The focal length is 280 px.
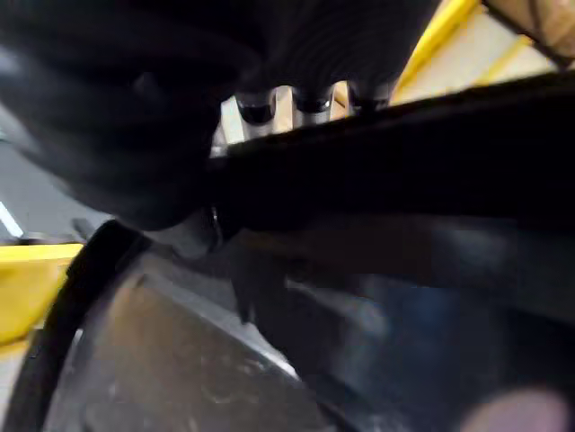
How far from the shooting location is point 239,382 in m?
0.144

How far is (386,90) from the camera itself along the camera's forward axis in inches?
3.82

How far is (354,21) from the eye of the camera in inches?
2.64

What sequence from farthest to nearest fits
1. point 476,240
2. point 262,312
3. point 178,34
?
point 262,312 → point 476,240 → point 178,34

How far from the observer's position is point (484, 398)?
0.069 metres

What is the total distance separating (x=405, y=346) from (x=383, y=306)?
0.050 feet

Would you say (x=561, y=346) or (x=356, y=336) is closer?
(x=561, y=346)

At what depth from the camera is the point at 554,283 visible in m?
0.065

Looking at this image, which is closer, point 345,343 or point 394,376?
point 394,376

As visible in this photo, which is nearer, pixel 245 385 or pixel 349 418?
pixel 349 418

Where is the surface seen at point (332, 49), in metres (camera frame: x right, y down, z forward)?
(0.015, -0.047, 0.073)

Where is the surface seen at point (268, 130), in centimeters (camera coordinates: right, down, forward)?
(-0.3, -5.5, 15.5)

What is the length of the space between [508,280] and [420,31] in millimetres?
74

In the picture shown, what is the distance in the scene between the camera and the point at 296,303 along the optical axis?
0.124 metres

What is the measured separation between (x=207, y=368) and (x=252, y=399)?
1.22 inches

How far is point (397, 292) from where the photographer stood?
9.4 cm

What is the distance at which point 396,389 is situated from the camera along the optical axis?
8.8cm

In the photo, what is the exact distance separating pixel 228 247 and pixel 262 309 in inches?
1.49

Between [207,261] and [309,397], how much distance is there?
9.1 centimetres

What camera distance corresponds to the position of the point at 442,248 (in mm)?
81

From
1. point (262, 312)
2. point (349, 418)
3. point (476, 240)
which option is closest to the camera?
point (476, 240)

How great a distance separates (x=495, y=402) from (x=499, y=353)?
0.47 inches

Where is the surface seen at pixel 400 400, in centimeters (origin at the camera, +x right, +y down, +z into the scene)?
(3.8, 5.1, 8.6)
